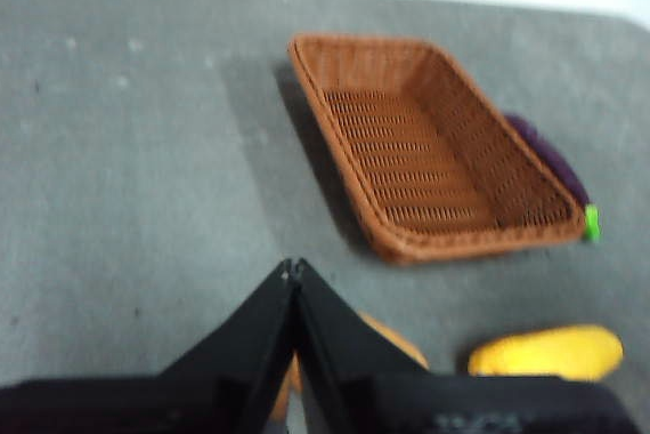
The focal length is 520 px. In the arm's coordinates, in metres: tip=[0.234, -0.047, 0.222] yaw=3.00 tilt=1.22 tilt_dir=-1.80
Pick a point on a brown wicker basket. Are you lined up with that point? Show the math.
Brown wicker basket: at (446, 182)
Where the gripper would land if lowered straight down: below the image
Gap right in the image ≈ 0.201 m
Gap up in the image ≈ 0.298 m
Image right, in the arm's axes = (cos(yaw), sin(yaw)) = (cos(3.00), sin(3.00)) = (-0.990, 0.141)
Image up, in the arm's axes = (-sin(yaw), cos(yaw)) = (-0.141, -0.990)
Move = gap right * image right + gap up * image up = 0.201 * (-0.990, 0.141) + 0.298 * (-0.141, -0.990) = (-0.241, -0.267) m
New position = tip + move = (0.234, -0.047) + (-0.241, -0.267) = (-0.007, -0.314) m
Length of the move = sqrt((-0.241)^2 + (-0.267)^2) = 0.360 m
Lined up (within 0.02 m)? 0.360 >= 0.02, so no
